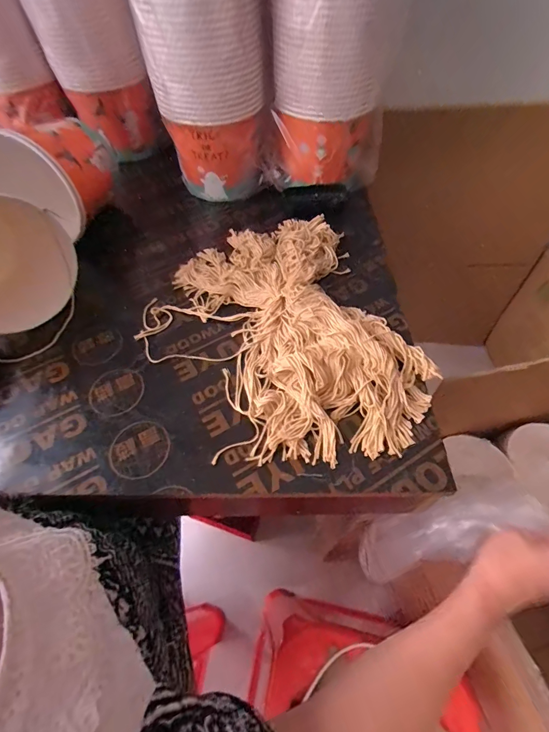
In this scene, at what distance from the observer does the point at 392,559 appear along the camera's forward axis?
481 mm

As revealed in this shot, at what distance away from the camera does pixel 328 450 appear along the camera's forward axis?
0.365m

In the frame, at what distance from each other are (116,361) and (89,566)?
24.1 cm

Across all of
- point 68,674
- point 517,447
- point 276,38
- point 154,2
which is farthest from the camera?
point 517,447

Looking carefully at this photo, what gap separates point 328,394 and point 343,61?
0.448 m

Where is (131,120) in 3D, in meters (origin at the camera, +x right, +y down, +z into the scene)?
(-0.295, -0.508, 0.706)

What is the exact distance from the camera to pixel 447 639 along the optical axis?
13.34 inches

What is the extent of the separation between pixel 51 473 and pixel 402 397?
0.377m

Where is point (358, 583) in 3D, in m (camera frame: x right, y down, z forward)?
(0.222, 0.579, 0.971)

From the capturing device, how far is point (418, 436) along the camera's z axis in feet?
1.243

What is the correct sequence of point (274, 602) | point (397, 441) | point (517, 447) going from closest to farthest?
1. point (397, 441)
2. point (517, 447)
3. point (274, 602)

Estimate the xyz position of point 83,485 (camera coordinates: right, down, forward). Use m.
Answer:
(-0.193, 0.120, 0.357)

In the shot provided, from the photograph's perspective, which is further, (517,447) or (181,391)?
(517,447)

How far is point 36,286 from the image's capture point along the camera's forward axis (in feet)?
1.736

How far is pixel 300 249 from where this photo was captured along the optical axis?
1.657 feet

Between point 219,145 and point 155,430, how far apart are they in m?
0.459

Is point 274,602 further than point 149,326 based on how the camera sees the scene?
Yes

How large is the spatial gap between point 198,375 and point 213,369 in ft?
0.066

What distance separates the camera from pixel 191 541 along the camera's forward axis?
1076mm

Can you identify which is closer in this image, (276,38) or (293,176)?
(276,38)

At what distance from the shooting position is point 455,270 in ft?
3.899

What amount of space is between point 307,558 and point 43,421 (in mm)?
875

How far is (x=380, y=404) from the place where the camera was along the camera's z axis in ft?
1.238
